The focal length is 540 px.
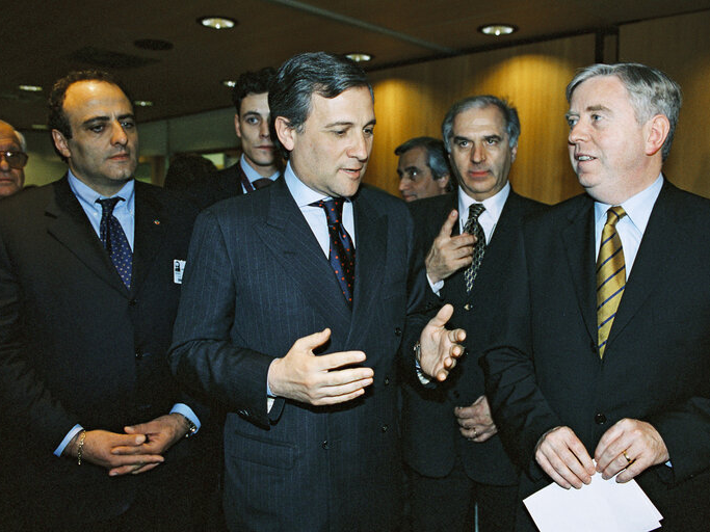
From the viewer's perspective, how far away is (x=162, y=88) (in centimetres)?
761

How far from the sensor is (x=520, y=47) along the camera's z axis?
512cm

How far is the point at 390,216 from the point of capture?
1778 mm

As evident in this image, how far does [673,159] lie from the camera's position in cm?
430

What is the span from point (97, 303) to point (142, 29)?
3971mm

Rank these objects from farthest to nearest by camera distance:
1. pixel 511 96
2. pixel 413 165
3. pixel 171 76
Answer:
pixel 171 76 → pixel 511 96 → pixel 413 165

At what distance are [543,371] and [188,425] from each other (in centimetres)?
124

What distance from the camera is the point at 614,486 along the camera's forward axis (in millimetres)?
1377

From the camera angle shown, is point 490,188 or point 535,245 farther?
point 490,188

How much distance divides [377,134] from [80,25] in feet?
10.3

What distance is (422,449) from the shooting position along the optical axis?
2.14 metres

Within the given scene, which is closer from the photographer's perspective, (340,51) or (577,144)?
(577,144)

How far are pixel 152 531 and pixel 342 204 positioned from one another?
4.25ft

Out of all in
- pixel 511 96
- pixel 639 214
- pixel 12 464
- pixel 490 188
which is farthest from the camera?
pixel 511 96

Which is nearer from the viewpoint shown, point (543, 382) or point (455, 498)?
point (543, 382)

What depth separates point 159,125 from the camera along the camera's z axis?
415 inches

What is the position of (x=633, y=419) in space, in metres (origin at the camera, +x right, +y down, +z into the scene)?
(0.74, 0.41, 1.41)

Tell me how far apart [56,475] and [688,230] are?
81.2 inches

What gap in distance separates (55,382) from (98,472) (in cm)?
33

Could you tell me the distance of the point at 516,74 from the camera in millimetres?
5171

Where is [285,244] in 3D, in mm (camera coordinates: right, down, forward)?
(-198, -61, 1544)

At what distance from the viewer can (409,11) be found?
4378 millimetres

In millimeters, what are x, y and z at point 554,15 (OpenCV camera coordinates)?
(1633, -2052, 4376)
